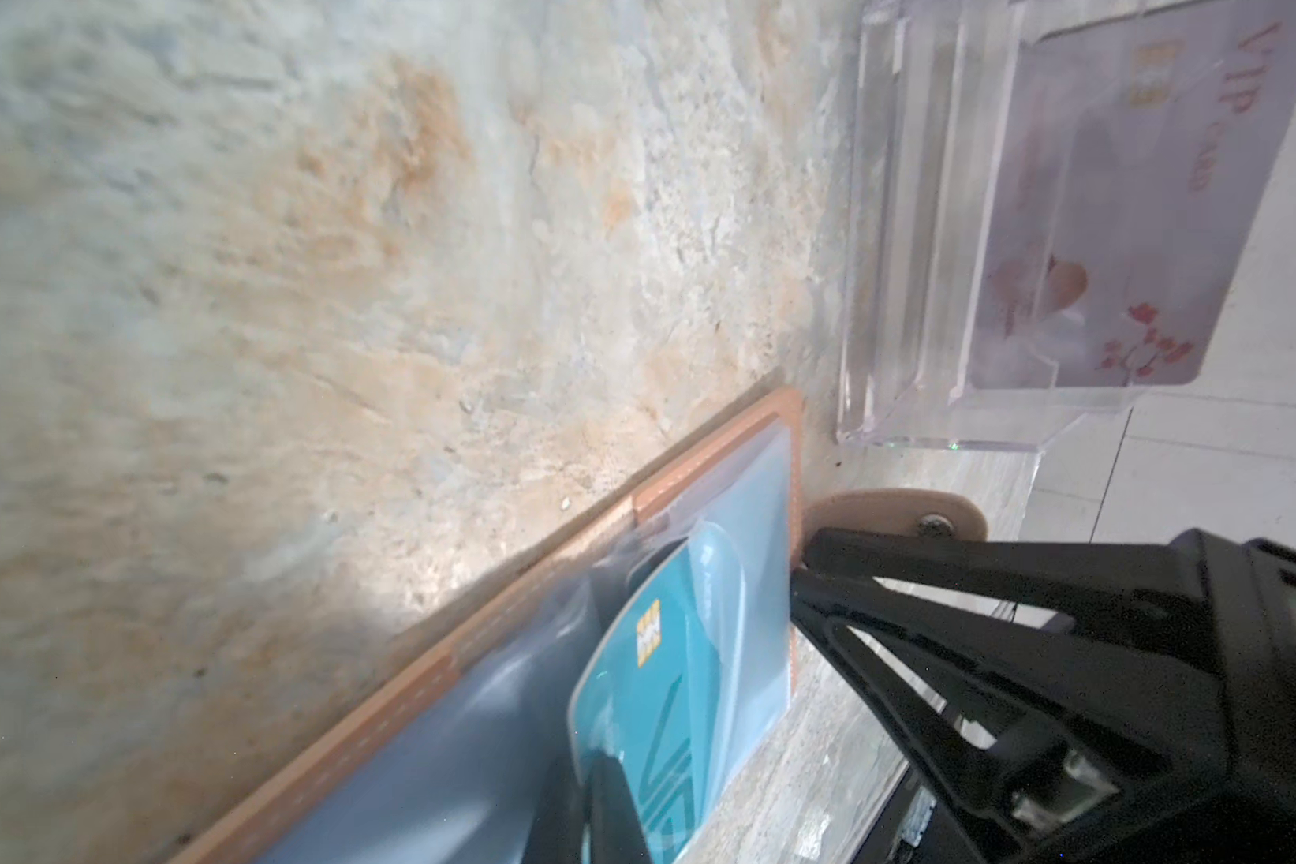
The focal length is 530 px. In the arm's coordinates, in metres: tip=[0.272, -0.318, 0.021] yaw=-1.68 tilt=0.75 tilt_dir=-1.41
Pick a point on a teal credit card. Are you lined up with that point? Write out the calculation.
Teal credit card: at (660, 697)
Spot straight below the gripper: (562, 753)
Error right in the image ≈ 0.026 m
Error up in the image ≈ -0.001 m
Image right, in the arm's axes = (cos(yaw), sin(yaw)) = (cos(-1.68), sin(-1.68)) = (-0.109, -0.994)
Image up, in the arm's axes = (-sin(yaw), cos(yaw)) = (0.994, -0.109)
Move = error right * image right + error up * image up = 0.026 * (-0.109, -0.994) + (-0.001) * (0.994, -0.109) = (-0.004, -0.026) m
New position = tip + move = (0.272, -0.318) + (-0.004, -0.026) = (0.268, -0.344) m
Distance to move = sqrt((-0.004)^2 + (-0.026)^2) = 0.026 m
Lined up (within 0.02 m)? 0.026 >= 0.02, so no
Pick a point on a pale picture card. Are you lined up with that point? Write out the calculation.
Pale picture card: at (1161, 182)
Spot straight below the gripper: (562, 753)
Error right in the image ≈ 0.157 m
Error up in the image ≈ 0.104 m
Image right, in the arm's axes = (cos(yaw), sin(yaw)) = (cos(-1.68), sin(-1.68)) = (-0.109, -0.994)
Image up, in the arm's axes = (-sin(yaw), cos(yaw)) = (0.994, -0.109)
Move = error right * image right + error up * image up = 0.157 * (-0.109, -0.994) + 0.104 * (0.994, -0.109) = (0.086, -0.167) m
New position = tip + move = (0.272, -0.318) + (0.086, -0.167) = (0.358, -0.485) m
Distance to move = sqrt(0.086^2 + (-0.167)^2) = 0.188 m
Lined up (within 0.02 m)? 0.188 >= 0.02, so no
